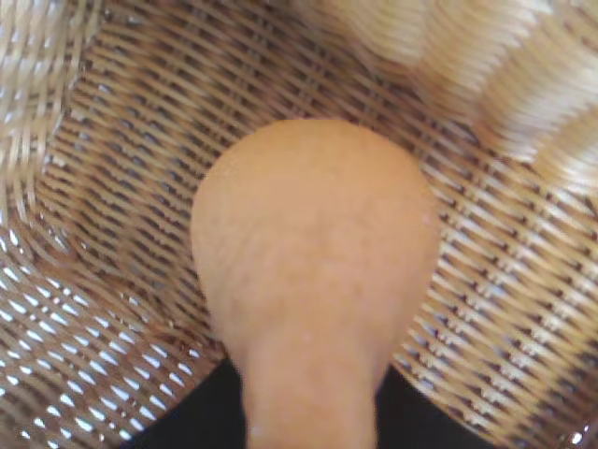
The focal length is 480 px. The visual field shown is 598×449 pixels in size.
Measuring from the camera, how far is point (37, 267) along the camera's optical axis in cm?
18.6

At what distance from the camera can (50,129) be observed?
0.182 metres

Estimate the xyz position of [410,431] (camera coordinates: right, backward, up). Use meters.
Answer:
(0.015, -0.068, -0.031)

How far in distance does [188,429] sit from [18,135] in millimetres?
151

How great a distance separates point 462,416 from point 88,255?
0.153 m

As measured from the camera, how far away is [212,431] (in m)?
0.066

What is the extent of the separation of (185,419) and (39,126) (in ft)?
0.489

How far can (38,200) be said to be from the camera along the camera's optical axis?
189mm

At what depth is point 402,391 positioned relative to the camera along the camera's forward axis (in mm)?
81

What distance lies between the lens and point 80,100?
180mm

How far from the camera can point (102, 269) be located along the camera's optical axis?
7.46 inches

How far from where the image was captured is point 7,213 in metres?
0.183

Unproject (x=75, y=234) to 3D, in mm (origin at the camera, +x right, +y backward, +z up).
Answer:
(-91, -190, -9)

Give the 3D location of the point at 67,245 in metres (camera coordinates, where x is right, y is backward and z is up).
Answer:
(-0.095, -0.190, -0.013)

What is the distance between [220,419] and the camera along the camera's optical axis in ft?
0.230
